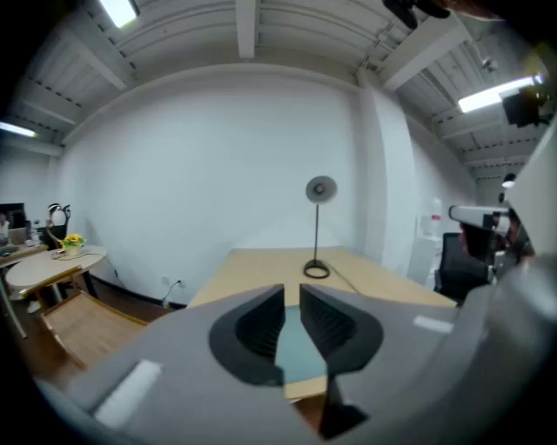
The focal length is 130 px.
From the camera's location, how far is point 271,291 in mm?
93

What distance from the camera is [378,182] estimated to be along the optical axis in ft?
3.36

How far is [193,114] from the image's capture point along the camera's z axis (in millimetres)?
850

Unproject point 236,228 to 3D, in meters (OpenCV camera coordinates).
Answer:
(-0.356, 0.060, 0.973)

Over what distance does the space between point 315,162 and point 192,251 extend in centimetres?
124.6

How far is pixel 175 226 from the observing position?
0.89m

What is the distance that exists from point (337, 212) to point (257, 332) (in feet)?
3.77

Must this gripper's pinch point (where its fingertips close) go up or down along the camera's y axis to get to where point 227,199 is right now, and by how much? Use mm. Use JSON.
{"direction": "up", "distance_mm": 215}

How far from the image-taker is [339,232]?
110.8 cm

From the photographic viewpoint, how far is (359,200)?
1.12 metres

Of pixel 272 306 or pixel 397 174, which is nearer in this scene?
pixel 272 306

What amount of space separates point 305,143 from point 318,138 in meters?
0.14

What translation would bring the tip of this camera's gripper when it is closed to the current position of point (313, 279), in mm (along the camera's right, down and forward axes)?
(137, 223, 463)

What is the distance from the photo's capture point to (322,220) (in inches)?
42.49

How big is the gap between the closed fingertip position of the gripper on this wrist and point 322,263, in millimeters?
666

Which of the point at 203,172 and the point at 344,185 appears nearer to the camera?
the point at 203,172

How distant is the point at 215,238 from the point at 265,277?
591mm

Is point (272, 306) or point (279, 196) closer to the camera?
point (272, 306)

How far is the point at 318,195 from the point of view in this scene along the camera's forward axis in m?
0.58

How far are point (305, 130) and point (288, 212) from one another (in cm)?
73.9

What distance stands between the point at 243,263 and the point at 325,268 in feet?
1.49

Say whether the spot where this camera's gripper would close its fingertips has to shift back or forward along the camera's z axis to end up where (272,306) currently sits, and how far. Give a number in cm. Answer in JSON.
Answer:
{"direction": "back", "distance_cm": 2.3}

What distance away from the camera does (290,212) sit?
1.03 m

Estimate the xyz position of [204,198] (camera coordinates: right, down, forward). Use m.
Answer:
(-0.603, -0.170, 0.925)

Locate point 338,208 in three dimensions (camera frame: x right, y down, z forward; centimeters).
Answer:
(48.5, -10.7, 109.5)
